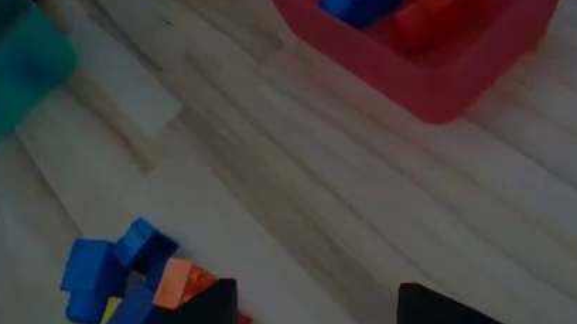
(1) Which way is the yellow block at (113, 302) from the hand, and how far along each of the hand's axes?
Solution: 12.6 centimeters to the left; 11.0 centimeters down; 18.3 centimeters forward
(2) How far is the blue block at (95, 275) laterally from where the fingertips are?
Solution: 13.8 centimeters to the left
(3) Looking down the gripper's axis, how far ahead of the tips is the blue block at (95, 275)?
Solution: 18.7 centimeters
